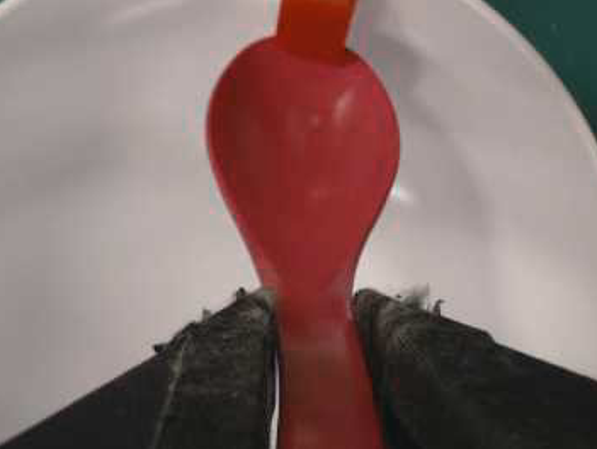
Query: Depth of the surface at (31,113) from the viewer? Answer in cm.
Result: 25.5 cm.
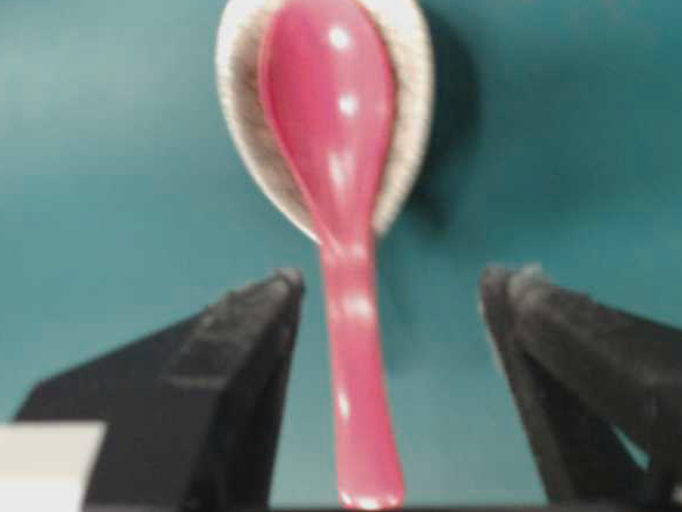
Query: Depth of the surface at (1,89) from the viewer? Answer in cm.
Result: 26.8 cm.
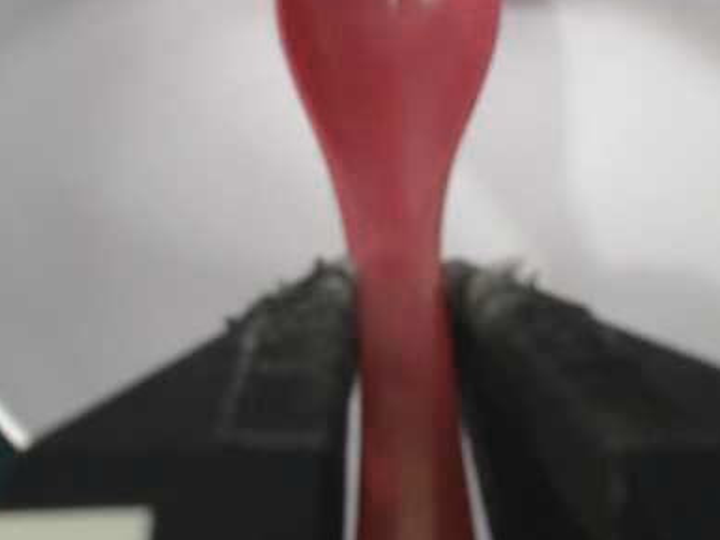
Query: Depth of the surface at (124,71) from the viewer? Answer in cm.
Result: 23.4 cm.
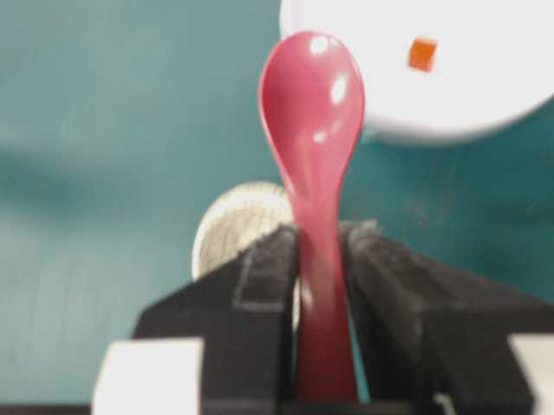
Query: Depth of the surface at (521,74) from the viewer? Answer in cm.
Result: 30.1 cm.
